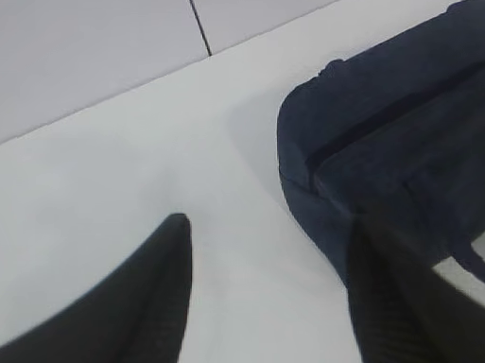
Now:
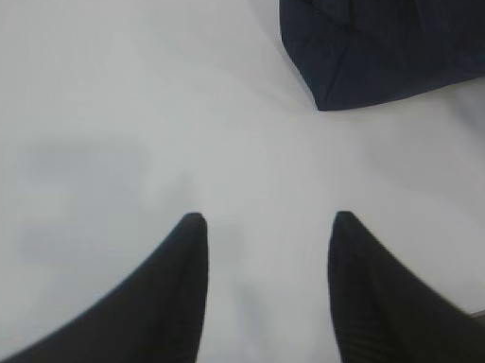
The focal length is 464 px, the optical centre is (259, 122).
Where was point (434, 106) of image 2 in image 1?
hidden
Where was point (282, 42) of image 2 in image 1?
[289, 206]
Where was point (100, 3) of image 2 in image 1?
[95, 197]
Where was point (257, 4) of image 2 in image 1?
[253, 161]
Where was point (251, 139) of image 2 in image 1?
[289, 343]
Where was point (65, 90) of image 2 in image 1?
hidden
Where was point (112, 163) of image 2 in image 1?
out of view
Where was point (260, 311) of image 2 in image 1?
out of view
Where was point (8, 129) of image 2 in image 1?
out of view
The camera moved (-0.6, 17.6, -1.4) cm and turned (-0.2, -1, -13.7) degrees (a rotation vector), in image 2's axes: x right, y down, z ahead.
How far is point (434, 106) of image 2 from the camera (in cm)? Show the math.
Same point in image 1: hidden, so can't triangulate
Depth: about 43.5 cm
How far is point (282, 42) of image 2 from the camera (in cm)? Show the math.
Same point in image 1: (289, 206)
Lens distortion: small
Without the rotation = (289, 206) rotated by (0.2, 1, 13.7) degrees = (276, 210)
Disparity in y = 210 - 42 = 168 px
Pixels from centre = 210 - 122 = 88 px
Depth = (focal length * move down - pixels from centre * move ahead) / disparity = (464 * 17.6 - 88 * (-1.4)) / 168 = (8166.4 - (-123.2)) / 168 = 8289.6 / 168 = 49.3 cm
